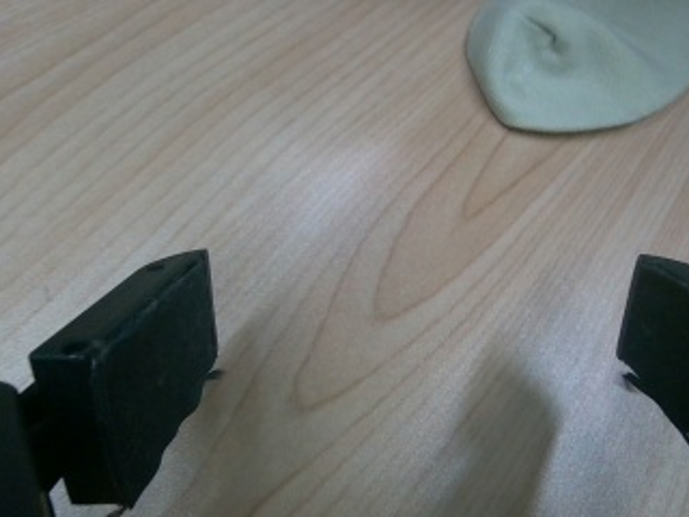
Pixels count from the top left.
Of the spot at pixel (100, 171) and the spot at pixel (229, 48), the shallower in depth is the spot at pixel (100, 171).
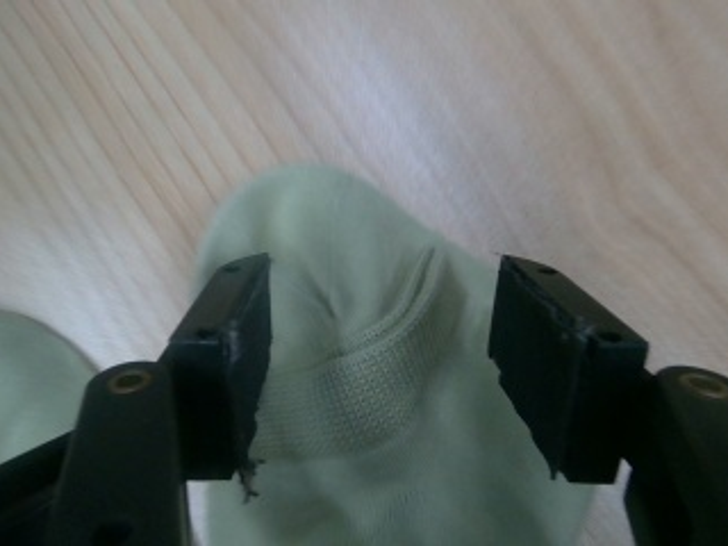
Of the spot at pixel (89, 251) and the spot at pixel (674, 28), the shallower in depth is the spot at pixel (89, 251).
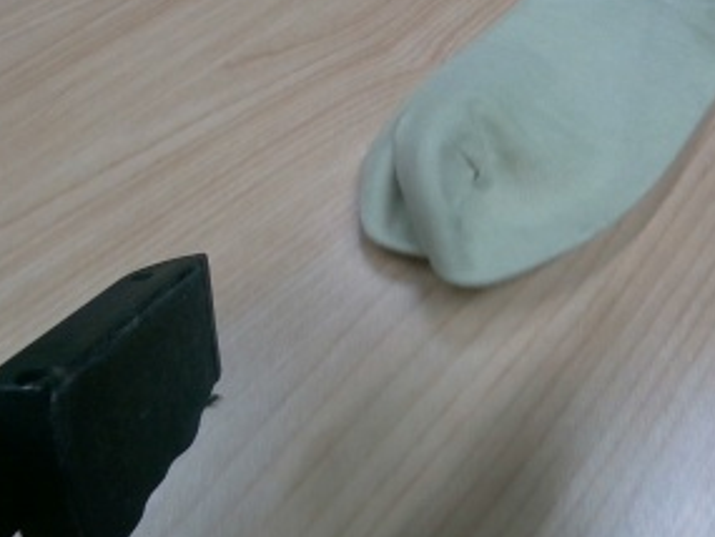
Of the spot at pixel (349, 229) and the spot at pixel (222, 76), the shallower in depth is the spot at pixel (349, 229).
